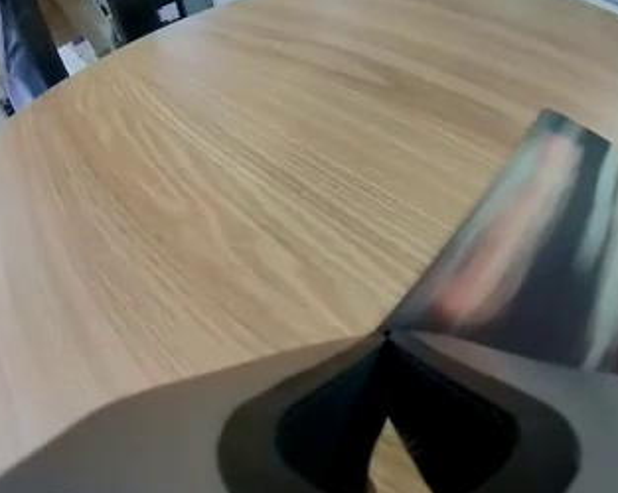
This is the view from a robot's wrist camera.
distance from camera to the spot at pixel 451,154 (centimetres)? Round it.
16 cm.

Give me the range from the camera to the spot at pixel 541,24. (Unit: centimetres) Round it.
27 cm.

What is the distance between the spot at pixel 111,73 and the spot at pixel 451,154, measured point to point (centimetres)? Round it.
34 cm.

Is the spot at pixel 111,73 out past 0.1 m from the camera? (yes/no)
Yes.

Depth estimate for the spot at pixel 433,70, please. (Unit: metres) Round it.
0.21 m.

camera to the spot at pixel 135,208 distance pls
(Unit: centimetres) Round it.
17 cm.

